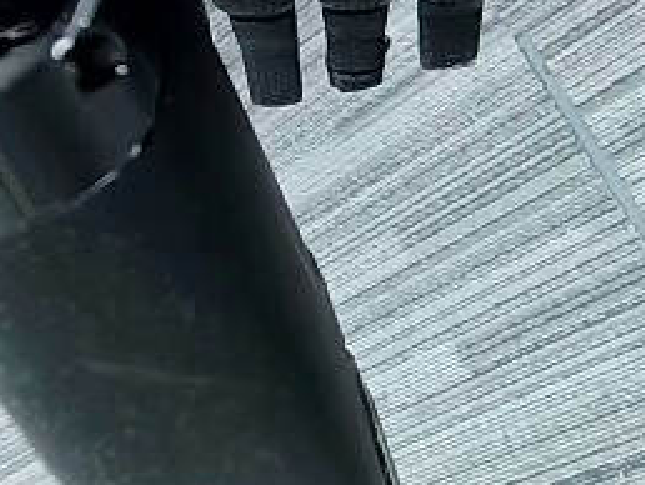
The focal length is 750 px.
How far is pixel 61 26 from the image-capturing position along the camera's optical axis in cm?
5.8

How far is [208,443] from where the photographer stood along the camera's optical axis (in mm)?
85

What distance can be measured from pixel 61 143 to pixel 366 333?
65.8 cm

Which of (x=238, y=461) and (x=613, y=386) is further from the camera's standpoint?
(x=613, y=386)

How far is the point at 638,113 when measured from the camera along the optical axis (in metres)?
0.581

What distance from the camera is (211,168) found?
0.243 ft

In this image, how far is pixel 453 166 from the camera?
65.4 centimetres

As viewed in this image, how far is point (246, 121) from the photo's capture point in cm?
8.2

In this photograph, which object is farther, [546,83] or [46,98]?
[546,83]

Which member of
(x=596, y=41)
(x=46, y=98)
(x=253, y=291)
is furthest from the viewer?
(x=596, y=41)

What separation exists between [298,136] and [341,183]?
0.217ft

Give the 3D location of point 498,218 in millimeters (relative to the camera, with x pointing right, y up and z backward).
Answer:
(144, 22, -640)

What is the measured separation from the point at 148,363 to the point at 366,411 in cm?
4.0

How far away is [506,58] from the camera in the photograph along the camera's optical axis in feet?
2.047

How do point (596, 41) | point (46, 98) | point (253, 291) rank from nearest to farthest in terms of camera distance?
point (46, 98) < point (253, 291) < point (596, 41)

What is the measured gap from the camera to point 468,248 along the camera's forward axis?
0.655 meters

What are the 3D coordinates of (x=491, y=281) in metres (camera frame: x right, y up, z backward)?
(0.138, -0.029, -0.647)

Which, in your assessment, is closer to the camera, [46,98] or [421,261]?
[46,98]

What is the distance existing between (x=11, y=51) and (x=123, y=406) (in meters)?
0.039

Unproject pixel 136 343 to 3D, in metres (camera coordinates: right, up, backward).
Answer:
(-0.019, -0.010, -0.076)

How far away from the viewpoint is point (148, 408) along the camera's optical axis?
0.080 metres

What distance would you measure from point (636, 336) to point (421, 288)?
171 mm

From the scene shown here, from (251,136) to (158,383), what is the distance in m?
0.028
